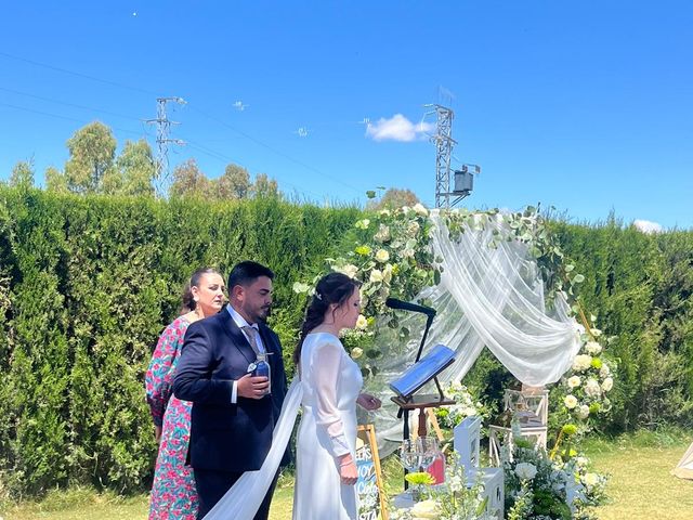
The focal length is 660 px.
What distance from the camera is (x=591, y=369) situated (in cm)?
490

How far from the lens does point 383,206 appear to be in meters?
4.52

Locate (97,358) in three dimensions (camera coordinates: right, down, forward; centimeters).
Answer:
(-187, 74, 496)

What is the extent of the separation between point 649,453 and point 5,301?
661 centimetres

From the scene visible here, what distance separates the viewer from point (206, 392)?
2.49 meters

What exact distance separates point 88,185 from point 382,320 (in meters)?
26.2

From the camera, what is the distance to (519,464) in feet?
12.4

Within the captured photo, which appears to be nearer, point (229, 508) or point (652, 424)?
point (229, 508)

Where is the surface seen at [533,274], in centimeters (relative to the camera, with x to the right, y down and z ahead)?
(139, 11, 491)

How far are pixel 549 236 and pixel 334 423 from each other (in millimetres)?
2906

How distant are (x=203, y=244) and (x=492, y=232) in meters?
2.34

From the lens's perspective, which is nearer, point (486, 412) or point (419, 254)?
point (419, 254)

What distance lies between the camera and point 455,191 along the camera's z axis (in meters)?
14.7

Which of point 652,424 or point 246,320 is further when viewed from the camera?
point 652,424

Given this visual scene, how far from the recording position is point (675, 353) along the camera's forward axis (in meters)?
8.11

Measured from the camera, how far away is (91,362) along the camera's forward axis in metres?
4.93

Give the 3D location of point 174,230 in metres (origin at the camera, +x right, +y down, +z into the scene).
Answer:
(-1.38, -0.24, 5.31)

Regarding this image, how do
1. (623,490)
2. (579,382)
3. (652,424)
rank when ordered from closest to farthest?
(579,382) → (623,490) → (652,424)

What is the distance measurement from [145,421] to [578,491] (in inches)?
124

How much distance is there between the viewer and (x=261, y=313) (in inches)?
109

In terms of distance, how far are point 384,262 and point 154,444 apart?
2.42 meters

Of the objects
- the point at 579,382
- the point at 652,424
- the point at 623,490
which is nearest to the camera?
the point at 579,382

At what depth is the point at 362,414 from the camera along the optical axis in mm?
4523
